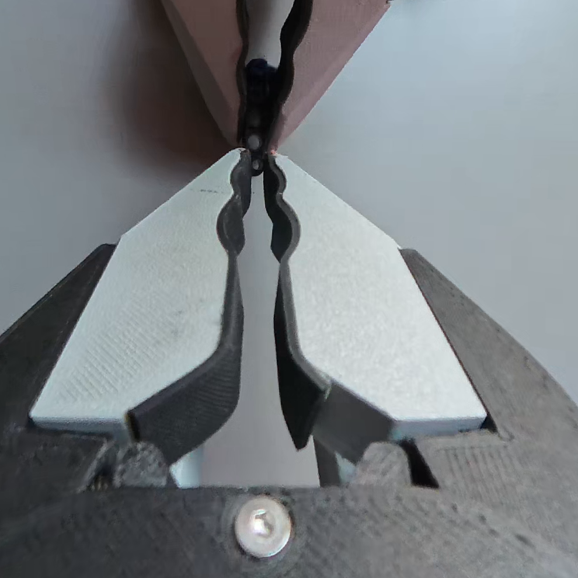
(1) Tell me how far into the scene pixel (449, 77) sits, measured from the camera. (Unit: cm) Number only.
Solution: 17.9
(2) what depth is the beam located at (256, 112) at
(Unit: cm) Number only.
Solution: 15.1
(3) Which object has the greater depth, pixel (497, 286) or pixel (2, 91)?
Solution: pixel (497, 286)
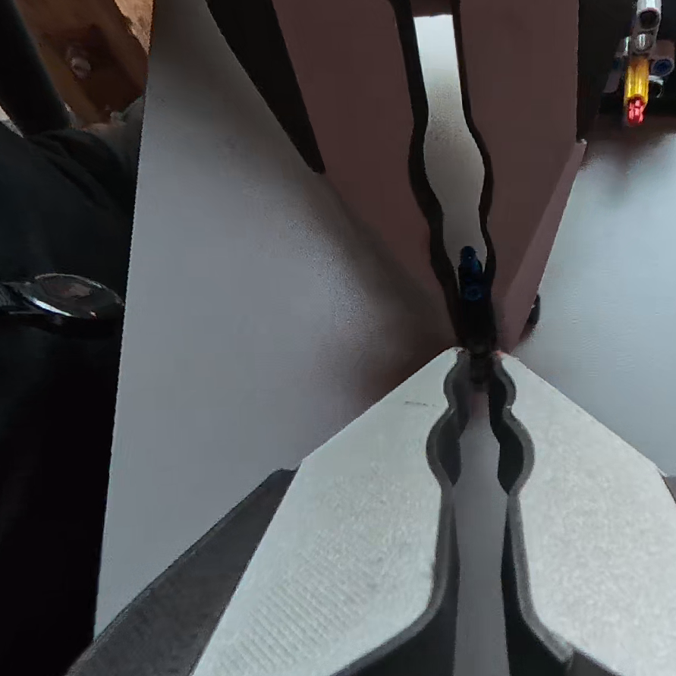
(4) Tell me how far into the scene the blue pin located at (468, 279) sits, measured from the camera. (Unit: cm) Number only.
Solution: 17.4
(5) what depth is pixel (4, 463) at
(Unit: cm) Number only.
Solution: 23.2
(6) Which object has the greater depth, pixel (99, 390) or pixel (196, 668)?
Solution: pixel (99, 390)
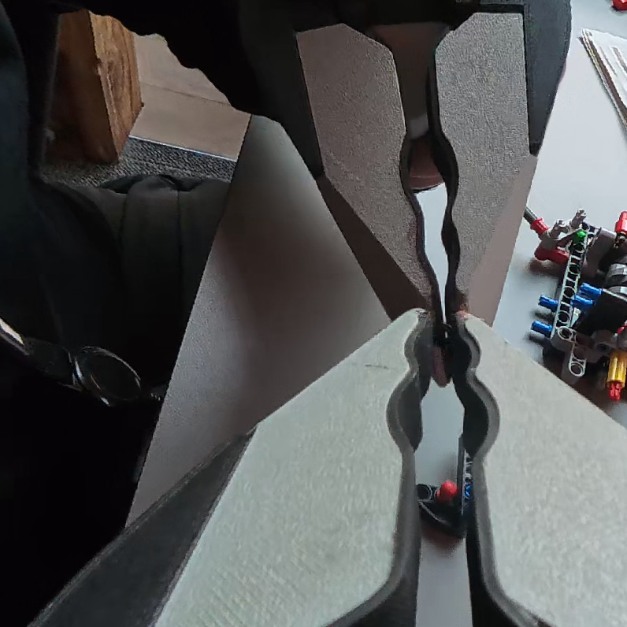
(7) Tell me how far into the scene pixel (491, 228) sits, measured from the camera. (Unit: cm) Number only.
Solution: 16.2
(8) what depth is the partly built lego model located at (621, 310) at
(Unit: cm) Number only.
Solution: 24.4
(9) Which object has the greater depth, pixel (580, 98) or pixel (95, 309)?
Solution: pixel (580, 98)
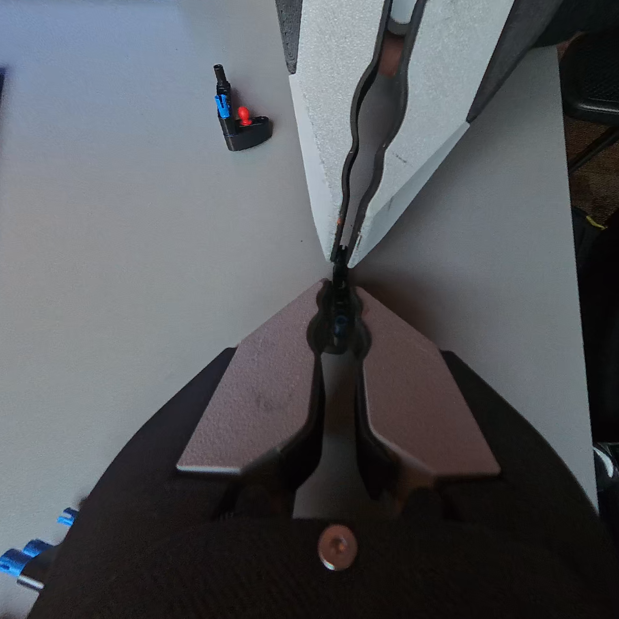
(10) Tell me how far into the scene the small black L-shaped subassembly located at (243, 119) sits, measured from the camera. (Unit: cm) Number only.
Solution: 17.1
(11) what depth is the grey worktop located at (121, 267) at
(Unit: cm) Number only.
Solution: 16.4
(12) Which object has the greater depth, pixel (259, 375) or the thin black pin located at (339, 263)?
Solution: thin black pin located at (339, 263)
